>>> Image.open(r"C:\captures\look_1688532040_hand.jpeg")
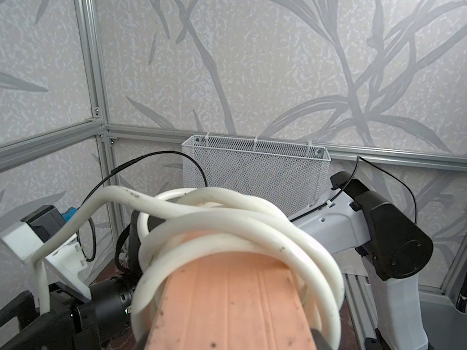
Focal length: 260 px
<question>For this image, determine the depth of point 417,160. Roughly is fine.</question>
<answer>65 centimeters</answer>
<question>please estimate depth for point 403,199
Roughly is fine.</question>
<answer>70 centimeters</answer>
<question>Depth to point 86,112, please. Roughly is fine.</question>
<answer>72 centimeters</answer>
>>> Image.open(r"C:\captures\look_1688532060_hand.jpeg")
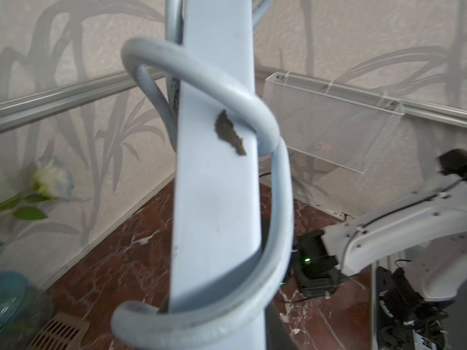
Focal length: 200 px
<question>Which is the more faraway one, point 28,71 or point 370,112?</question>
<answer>point 370,112</answer>
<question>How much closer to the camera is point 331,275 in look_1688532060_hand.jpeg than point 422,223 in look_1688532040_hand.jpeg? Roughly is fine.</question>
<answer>39 centimeters</answer>
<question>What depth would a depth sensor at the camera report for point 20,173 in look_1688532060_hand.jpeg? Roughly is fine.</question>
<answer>36 centimeters</answer>
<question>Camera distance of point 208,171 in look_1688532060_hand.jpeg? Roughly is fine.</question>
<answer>6 centimeters</answer>
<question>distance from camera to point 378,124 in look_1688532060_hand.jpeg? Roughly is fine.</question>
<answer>59 centimeters</answer>
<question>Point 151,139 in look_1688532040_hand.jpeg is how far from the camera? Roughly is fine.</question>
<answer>75 centimeters</answer>
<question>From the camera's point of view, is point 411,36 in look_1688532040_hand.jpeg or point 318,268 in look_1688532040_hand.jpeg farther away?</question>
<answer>point 411,36 in look_1688532040_hand.jpeg</answer>
